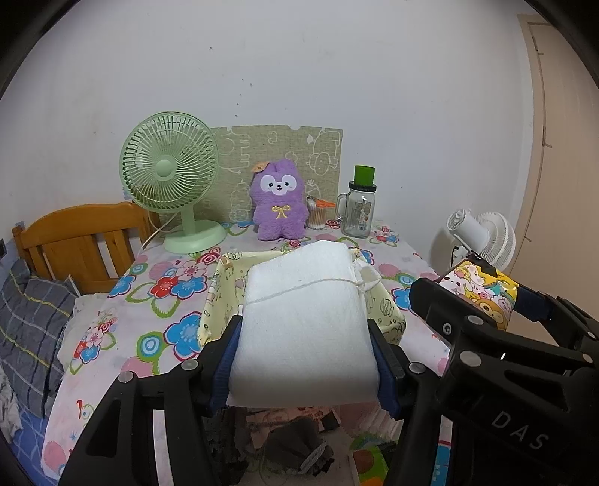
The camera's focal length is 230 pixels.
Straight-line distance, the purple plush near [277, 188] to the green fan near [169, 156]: 276 millimeters.
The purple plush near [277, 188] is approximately 124 millimeters in width.
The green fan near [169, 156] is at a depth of 347 millimeters.
